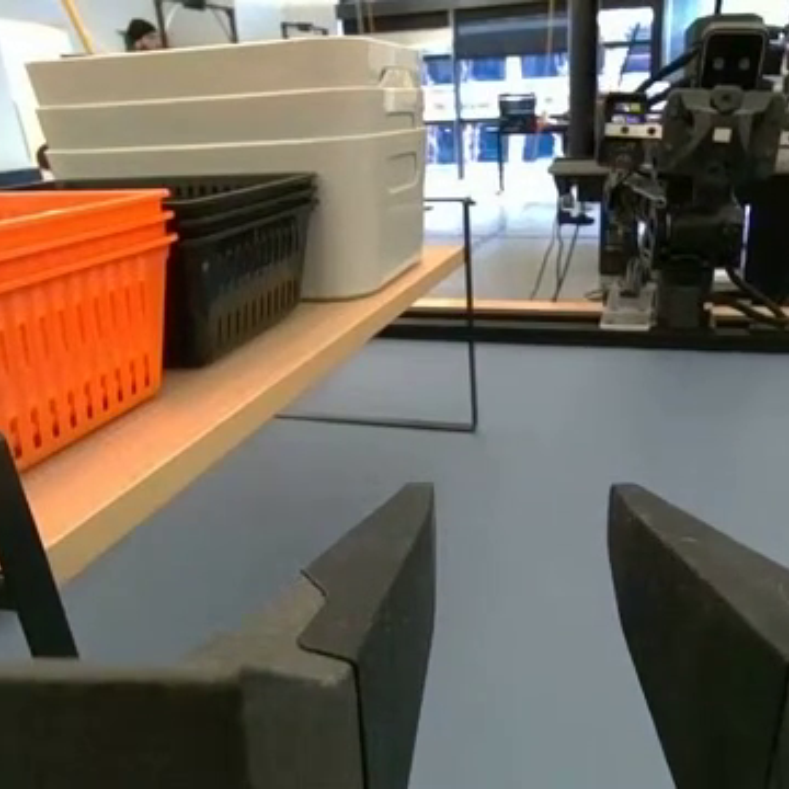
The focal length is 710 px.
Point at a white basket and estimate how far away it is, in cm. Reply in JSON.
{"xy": [332, 62], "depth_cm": 34.1}
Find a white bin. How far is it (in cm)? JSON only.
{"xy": [336, 110], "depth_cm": 34.9}
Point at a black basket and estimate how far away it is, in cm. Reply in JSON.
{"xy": [235, 266], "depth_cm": 29.5}
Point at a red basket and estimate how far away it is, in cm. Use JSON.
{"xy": [9, 342], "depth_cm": 19.3}
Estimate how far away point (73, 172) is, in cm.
38.4
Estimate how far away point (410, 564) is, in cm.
8.2
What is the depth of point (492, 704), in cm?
32.0
